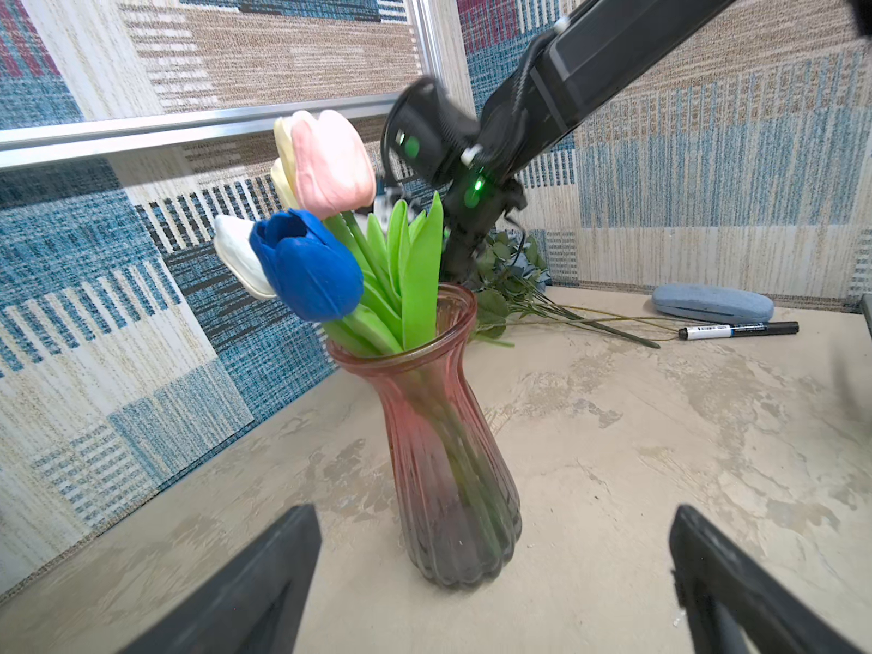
Prompt: If the wrist camera were aimed at the blue tulip located at x=304, y=266, which way should it pan to aim at the vase, right or left?
Response: right

Prompt: If this photo were rotated 90 degrees clockwise, would the blue tulip located at x=304, y=266 be above or below the vase?
Response: above

